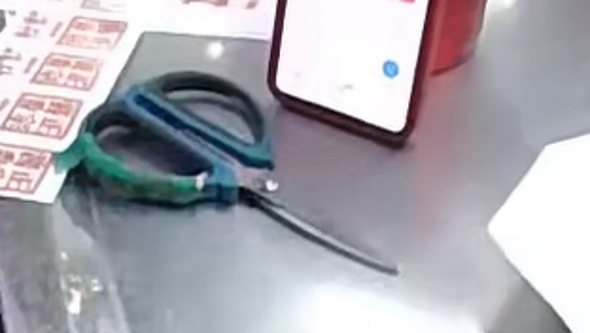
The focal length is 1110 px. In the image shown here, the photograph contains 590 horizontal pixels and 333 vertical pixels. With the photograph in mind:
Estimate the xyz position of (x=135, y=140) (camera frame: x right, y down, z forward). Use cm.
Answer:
(-7.5, -1.2, 52.3)

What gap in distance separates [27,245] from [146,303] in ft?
0.209

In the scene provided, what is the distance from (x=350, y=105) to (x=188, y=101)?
80 millimetres

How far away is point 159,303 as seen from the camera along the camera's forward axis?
1.464 ft

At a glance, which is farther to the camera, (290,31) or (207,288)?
(290,31)

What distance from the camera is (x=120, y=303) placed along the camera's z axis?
0.447 meters

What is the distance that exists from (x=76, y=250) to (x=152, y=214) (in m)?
0.038

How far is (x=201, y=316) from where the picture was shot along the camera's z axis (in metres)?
0.440

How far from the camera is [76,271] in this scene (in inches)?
18.13

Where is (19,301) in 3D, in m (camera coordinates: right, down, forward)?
(-0.110, 0.054, 0.452)

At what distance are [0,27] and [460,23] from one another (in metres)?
0.245

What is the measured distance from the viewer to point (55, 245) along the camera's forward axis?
474mm

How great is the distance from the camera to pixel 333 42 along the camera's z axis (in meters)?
0.527

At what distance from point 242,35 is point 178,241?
0.171 m

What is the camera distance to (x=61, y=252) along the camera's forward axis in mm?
469

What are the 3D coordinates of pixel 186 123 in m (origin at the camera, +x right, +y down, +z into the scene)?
(-0.051, -0.020, 0.525)

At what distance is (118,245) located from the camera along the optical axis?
0.475 metres

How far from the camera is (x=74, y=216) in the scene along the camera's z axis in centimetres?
48.7

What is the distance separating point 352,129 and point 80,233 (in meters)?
0.139
